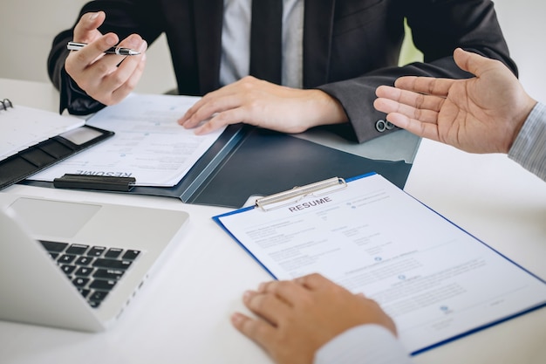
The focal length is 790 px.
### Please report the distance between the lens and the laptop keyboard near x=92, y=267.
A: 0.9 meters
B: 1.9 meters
A

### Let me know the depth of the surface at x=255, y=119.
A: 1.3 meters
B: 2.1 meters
A

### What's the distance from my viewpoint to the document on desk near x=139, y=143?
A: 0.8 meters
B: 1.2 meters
B

